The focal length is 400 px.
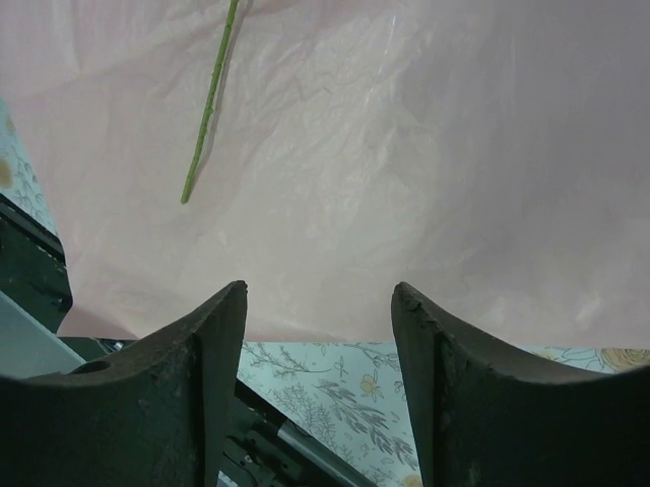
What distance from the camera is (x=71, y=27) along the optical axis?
35.7cm

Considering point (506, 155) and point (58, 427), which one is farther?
point (506, 155)

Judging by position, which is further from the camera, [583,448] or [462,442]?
[462,442]

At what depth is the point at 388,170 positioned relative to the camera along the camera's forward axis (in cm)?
27.4

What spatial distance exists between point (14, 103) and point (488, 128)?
1.558 feet

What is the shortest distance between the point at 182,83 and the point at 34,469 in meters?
0.330

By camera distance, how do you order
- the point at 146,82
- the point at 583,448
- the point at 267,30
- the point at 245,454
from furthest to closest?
1. the point at 245,454
2. the point at 146,82
3. the point at 267,30
4. the point at 583,448

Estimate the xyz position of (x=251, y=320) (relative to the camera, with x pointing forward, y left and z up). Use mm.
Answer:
(370, 67, -70)

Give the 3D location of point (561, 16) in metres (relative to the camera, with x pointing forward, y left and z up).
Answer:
(0.211, -0.127, 0.122)

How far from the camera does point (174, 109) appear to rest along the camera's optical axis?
334mm

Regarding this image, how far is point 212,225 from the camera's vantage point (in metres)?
0.355

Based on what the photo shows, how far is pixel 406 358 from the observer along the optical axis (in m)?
0.127

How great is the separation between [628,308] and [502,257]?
77 millimetres

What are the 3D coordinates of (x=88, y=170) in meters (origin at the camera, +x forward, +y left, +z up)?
(0.404, 0.240, 0.076)

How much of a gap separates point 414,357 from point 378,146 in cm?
18.7

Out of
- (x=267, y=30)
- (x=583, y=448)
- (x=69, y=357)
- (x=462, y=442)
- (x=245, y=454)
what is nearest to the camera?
(x=583, y=448)

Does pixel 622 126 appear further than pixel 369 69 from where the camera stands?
No

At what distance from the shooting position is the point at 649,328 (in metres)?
0.237

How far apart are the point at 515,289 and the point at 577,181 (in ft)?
0.253

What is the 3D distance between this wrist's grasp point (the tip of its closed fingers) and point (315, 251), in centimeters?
16.9

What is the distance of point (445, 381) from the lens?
87mm

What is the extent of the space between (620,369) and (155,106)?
0.400m

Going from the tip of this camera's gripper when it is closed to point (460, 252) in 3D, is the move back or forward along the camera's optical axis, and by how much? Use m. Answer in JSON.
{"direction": "forward", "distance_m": 0.121}

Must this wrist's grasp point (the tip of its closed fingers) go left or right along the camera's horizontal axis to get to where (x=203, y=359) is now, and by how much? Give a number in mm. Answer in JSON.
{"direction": "left", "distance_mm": 26}

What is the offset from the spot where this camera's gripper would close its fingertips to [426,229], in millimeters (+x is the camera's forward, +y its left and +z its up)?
(126, -73, 28)

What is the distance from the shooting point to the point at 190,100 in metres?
0.325

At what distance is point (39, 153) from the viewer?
431mm
